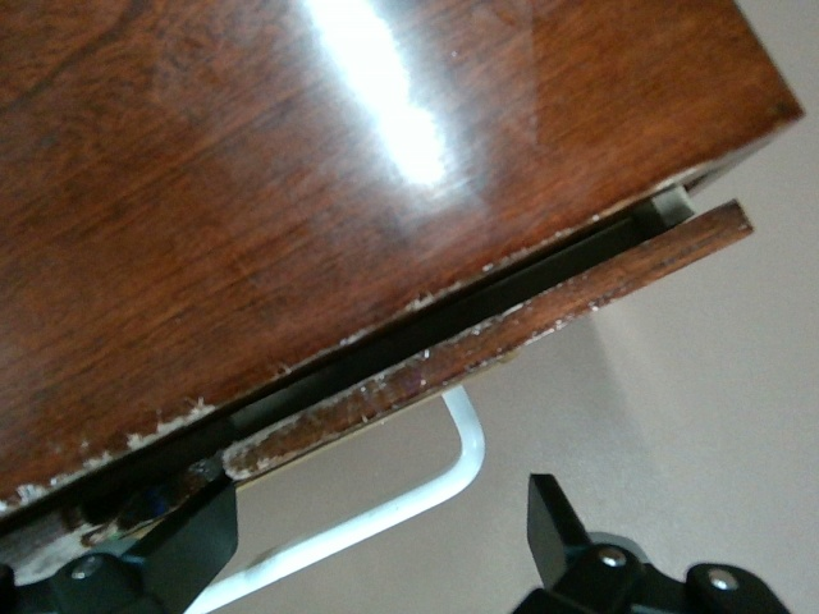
<question>tool tip to the drawer at pixel (512, 347), distance please
Answer in metres.</question>
<answer>0.082 meters.</answer>
